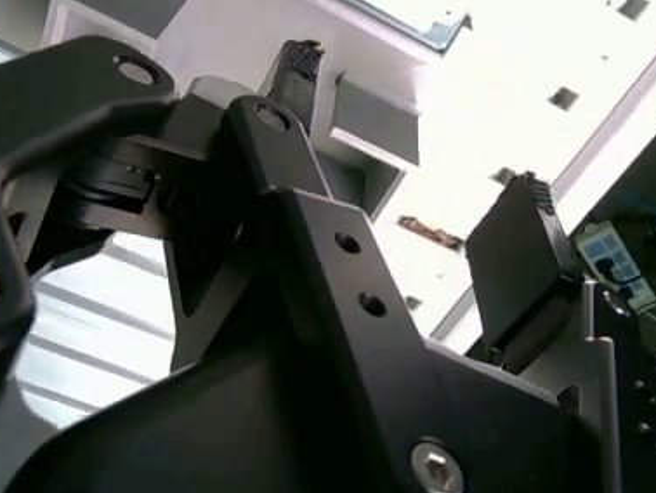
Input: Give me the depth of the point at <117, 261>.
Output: About 32.9cm.
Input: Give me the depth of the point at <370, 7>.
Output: About 23.3cm.
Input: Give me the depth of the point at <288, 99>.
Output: About 13.0cm.
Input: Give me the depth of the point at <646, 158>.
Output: About 115.4cm.
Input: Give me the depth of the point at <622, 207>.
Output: About 121.7cm.
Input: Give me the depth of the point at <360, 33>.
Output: About 24.9cm.
